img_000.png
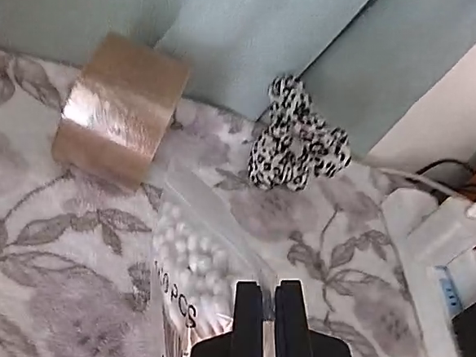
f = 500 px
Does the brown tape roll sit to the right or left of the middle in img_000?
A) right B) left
B
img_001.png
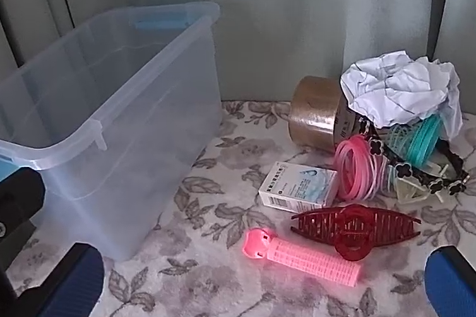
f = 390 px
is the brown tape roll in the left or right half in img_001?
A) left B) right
B
